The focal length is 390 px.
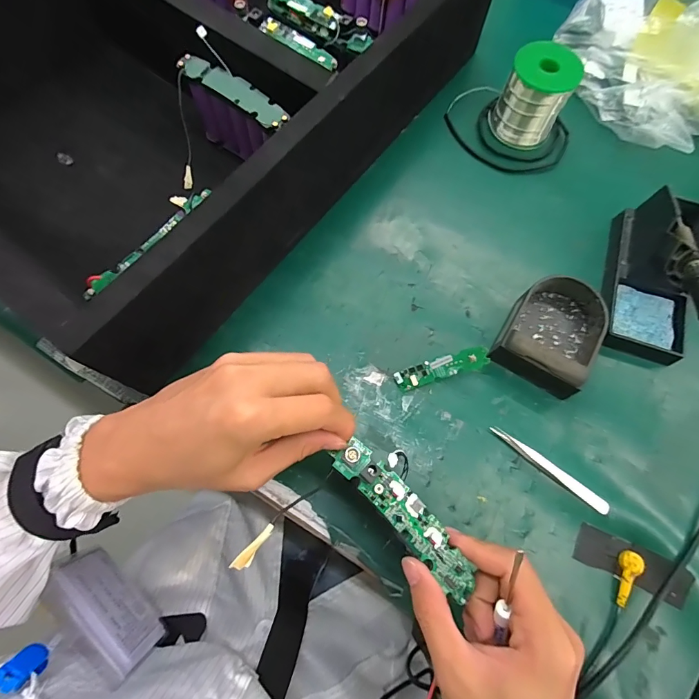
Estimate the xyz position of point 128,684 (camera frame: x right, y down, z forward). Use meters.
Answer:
(-0.149, 0.226, 0.264)

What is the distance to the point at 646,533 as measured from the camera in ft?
1.022

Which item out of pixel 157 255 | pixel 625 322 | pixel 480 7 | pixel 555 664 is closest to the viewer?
pixel 555 664

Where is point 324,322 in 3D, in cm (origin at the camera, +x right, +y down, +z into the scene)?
(-2.4, -2.6, 36.8)

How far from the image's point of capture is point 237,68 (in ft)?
1.100

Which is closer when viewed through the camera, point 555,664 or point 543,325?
point 555,664

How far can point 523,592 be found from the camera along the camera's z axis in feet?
0.688

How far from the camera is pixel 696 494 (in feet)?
1.078

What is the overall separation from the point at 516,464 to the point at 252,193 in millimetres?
301

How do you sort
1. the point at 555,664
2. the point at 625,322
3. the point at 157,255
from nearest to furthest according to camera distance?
the point at 555,664 < the point at 157,255 < the point at 625,322

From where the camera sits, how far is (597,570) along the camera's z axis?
0.309 metres

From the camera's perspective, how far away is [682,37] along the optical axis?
411 millimetres

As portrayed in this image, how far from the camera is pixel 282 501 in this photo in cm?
31.9

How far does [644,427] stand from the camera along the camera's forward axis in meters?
0.342

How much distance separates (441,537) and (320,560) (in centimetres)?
29.8

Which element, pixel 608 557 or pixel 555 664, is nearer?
pixel 555 664

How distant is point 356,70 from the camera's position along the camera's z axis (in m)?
0.315

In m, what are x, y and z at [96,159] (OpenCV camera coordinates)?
(-0.263, -0.197, 0.406)

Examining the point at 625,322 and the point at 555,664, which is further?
the point at 625,322

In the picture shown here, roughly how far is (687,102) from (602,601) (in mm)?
522

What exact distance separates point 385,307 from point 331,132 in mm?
156

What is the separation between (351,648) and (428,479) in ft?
0.752

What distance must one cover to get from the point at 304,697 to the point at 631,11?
82.5 centimetres
